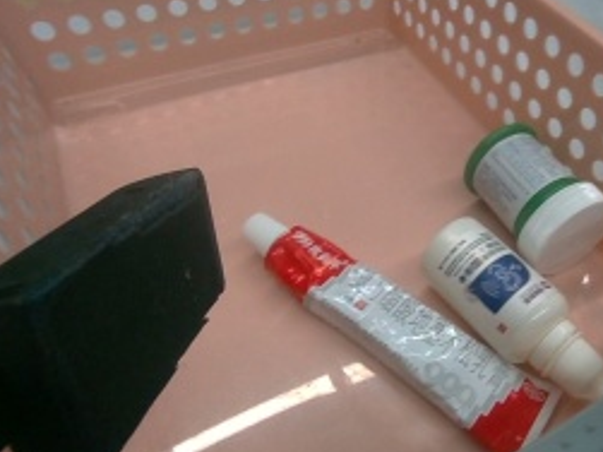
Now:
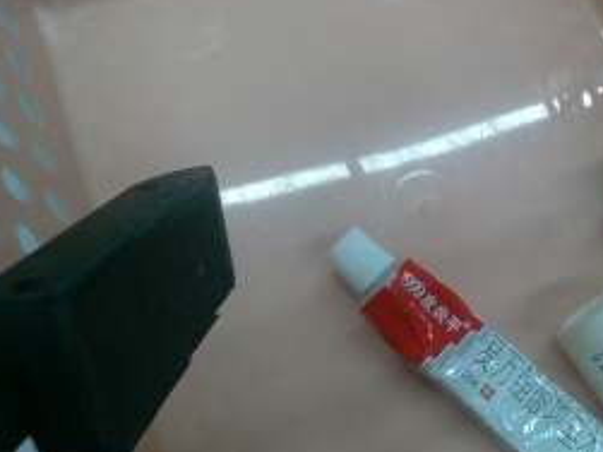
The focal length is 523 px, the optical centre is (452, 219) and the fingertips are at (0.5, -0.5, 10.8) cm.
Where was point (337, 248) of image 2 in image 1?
[246, 226]
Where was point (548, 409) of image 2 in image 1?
[413, 317]
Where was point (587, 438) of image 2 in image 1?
[447, 337]
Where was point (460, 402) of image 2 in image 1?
[342, 323]
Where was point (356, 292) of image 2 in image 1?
[262, 255]
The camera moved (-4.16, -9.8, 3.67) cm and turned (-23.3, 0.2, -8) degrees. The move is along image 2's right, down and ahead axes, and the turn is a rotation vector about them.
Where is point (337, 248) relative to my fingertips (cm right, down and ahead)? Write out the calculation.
Same point in image 1: (246, 226)
Lens distortion: small
With the camera's turn undone = (246, 226) rotated by (23.3, -0.2, 8) degrees = (241, -31)
Disparity in y = -31 − 248 = -279 px
Pixels from centre = -31 − 219 = -250 px
Depth = (focal length × move down − pixels from centre × move ahead) / disparity = (523 × (-9.8) − (-250) × 3.67) / (-279) = (-5125.4 − (-917.5)) / (-279) = -4207.9 / (-279) = 15.1 cm
Right of the camera = (x − centre x) × depth / focal length = (337 − 452) × 15.1 / 523 = -3.3 cm
Down from the camera = (y − centre y) × depth / focal length = (248 − 219) × 15.1 / 523 = 0.8 cm
From the fingertips = (right, down, depth) − fingertips = (-3.3, 0.8, 15.1) − (0.5, -0.5, 10.8) = (-3.8, 1.3, 4.3) cm
Would closing now pinch that exact spot? no
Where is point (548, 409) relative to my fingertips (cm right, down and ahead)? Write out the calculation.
Same point in image 1: (413, 317)
Lens distortion: small
With the camera's turn undone = (413, 317) rotated by (23.3, -0.2, 8) degrees = (412, 95)
Disparity in y = 95 − 409 = -314 px
Pixels from centre = 95 − 219 = -124 px
Depth = (focal length × move down − pixels from centre × move ahead) / disparity = (523 × (-9.8) − (-124) × 3.67) / (-314) = (-5125.4 − (-455.08)) / (-314) = -4670.32 / (-314) = 14.9 cm
Right of the camera = (x − centre x) × depth / focal length = (548 − 452) × 14.9 / 523 = 2.7 cm
Down from the camera = (y − centre y) × depth / focal length = (409 − 219) × 14.9 / 523 = 5.4 cm
From the fingertips = (right, down, depth) − fingertips = (2.7, 5.4, 14.9) − (0.5, -0.5, 10.8) = (2.2, 5.9, 4.1) cm
Would closing now pinch that exact spot? no
